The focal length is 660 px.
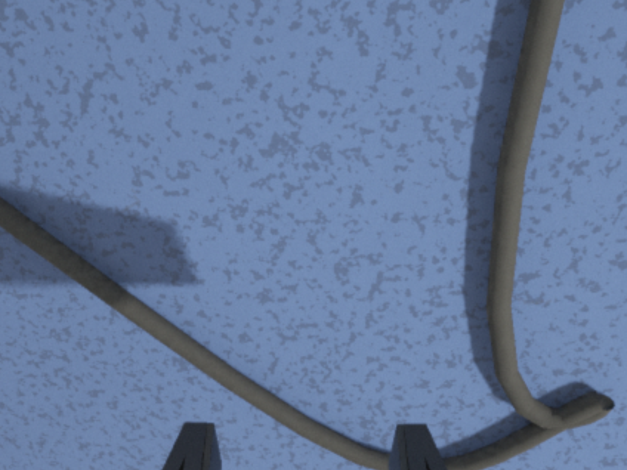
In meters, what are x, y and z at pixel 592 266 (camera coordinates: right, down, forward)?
(0.065, 0.007, 0.154)

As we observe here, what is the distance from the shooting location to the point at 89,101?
0.149 metres

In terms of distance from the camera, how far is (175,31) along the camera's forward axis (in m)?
0.138

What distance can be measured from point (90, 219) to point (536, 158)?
4.18 inches

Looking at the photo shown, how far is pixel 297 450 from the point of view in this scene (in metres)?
0.202

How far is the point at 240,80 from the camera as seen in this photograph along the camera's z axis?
0.464ft

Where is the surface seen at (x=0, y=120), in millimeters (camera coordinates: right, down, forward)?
(-72, -26, 154)

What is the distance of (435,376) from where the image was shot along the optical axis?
179 millimetres

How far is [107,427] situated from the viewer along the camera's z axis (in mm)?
209

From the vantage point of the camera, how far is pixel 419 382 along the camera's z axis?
0.181m

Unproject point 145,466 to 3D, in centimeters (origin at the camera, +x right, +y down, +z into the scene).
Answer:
(-5.6, 7.7, 21.7)

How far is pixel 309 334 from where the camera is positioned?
0.177 meters

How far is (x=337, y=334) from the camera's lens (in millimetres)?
175
